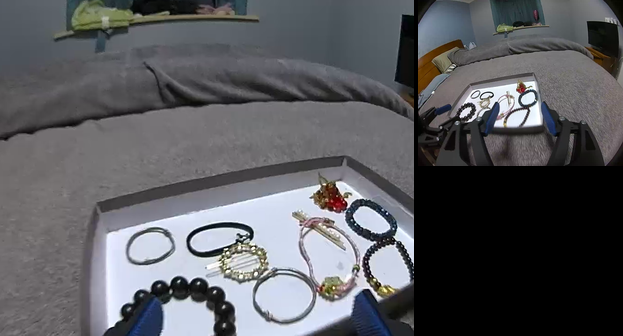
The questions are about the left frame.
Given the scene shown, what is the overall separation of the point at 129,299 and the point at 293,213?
0.583ft

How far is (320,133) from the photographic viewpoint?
1.661 feet

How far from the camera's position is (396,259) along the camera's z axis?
20.0 centimetres

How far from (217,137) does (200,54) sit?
2.462 ft

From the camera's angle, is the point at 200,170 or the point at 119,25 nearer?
the point at 200,170

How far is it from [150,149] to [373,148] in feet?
1.260

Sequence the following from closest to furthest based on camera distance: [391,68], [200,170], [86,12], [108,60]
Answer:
[200,170] < [108,60] < [391,68] < [86,12]

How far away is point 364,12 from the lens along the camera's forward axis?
5.787ft

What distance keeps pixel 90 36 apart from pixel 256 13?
1318 millimetres

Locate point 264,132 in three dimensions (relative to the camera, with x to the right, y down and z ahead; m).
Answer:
(0.104, -0.067, 0.517)

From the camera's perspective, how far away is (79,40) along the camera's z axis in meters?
1.931

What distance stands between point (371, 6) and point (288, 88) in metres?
1.730

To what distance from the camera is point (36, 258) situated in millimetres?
249

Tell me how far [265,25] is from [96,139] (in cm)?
209.9

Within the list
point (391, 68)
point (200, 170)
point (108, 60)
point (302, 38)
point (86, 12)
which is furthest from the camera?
point (302, 38)

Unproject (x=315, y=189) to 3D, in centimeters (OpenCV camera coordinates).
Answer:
(12.5, 2.4, 31.2)

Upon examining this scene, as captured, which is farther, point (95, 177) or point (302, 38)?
point (302, 38)

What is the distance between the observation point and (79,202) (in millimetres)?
340

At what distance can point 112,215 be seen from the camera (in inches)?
10.72

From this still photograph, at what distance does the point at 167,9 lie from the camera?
82.76 inches

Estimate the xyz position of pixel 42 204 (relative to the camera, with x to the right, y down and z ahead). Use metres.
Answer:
(-0.230, 0.038, 0.347)

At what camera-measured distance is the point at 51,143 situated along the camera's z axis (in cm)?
57.7

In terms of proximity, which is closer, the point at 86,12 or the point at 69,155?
the point at 69,155
